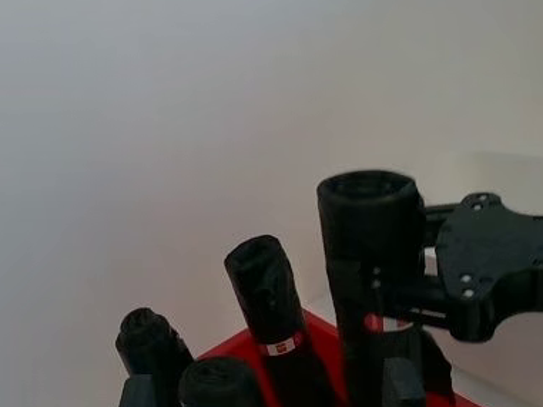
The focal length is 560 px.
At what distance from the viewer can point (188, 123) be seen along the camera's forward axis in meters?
0.521

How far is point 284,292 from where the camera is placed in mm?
400

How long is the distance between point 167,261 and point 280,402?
0.174 meters

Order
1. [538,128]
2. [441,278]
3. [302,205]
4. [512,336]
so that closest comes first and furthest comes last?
[441,278]
[512,336]
[302,205]
[538,128]

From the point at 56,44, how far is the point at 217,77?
147 mm

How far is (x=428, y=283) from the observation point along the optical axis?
250 mm

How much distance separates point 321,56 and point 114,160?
240 millimetres

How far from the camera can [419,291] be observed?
0.817ft

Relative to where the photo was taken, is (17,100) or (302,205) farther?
(302,205)

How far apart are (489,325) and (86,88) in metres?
0.369

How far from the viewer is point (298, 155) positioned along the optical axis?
0.591 m

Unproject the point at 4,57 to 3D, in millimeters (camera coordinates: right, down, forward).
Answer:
(-211, -115, 433)

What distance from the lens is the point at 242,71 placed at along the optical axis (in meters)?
0.541

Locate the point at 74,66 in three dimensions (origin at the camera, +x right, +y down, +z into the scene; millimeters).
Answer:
(-164, -115, 461)

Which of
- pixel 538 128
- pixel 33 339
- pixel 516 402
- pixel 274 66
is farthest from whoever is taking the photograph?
pixel 538 128

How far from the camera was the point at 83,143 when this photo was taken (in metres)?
0.475

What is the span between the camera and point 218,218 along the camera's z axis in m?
0.556

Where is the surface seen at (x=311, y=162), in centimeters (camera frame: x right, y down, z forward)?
(4.2, -4.3, 60.2)

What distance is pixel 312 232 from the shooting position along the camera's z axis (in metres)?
0.621

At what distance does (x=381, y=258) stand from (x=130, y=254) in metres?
0.305

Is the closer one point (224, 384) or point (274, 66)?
point (224, 384)

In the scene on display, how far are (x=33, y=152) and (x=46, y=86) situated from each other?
5.6 cm

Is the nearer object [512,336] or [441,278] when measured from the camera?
[441,278]
